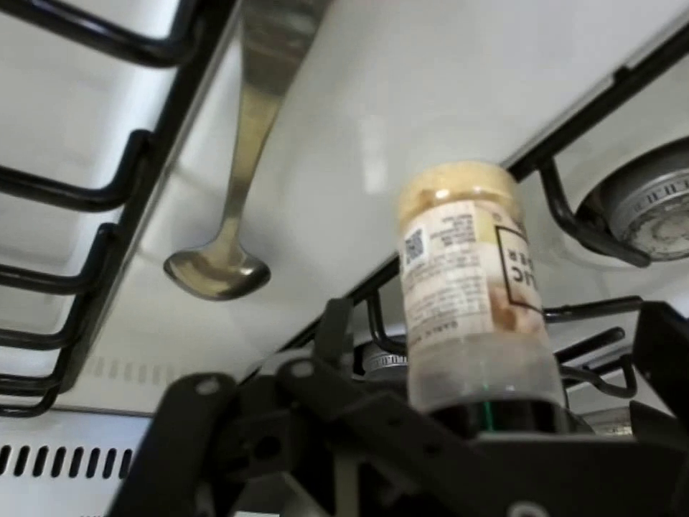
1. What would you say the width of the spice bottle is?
4 cm
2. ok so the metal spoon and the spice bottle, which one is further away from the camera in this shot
The metal spoon
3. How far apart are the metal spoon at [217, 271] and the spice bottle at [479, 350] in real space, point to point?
12 cm
